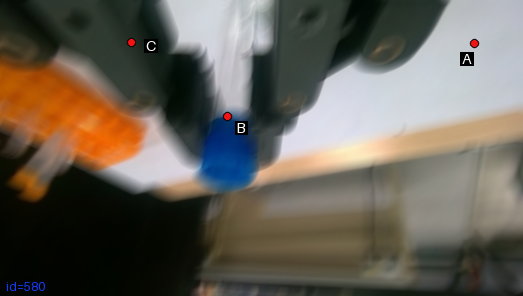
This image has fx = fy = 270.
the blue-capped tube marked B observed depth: 9 cm.
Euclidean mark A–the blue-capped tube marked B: 27 cm.
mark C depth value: 5 cm.
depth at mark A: 25 cm.
